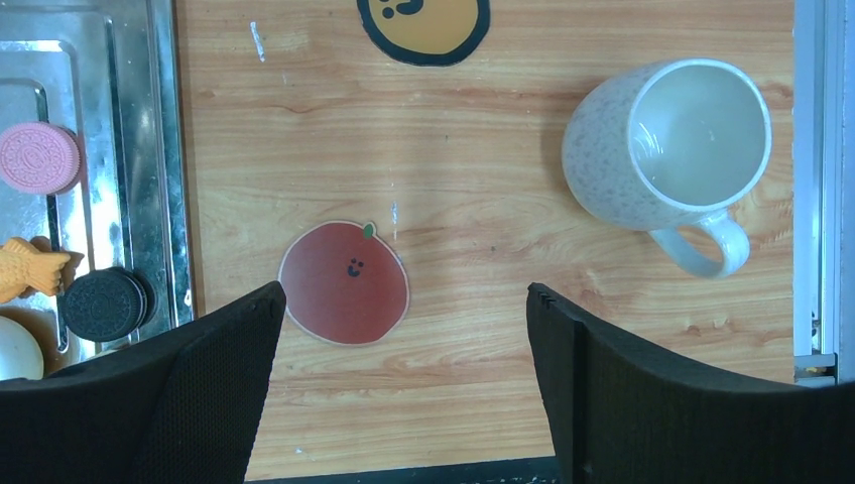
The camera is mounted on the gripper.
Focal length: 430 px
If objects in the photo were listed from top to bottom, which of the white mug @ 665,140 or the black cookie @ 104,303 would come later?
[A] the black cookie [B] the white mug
A
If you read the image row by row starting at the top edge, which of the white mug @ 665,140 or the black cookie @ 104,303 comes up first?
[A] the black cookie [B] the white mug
B
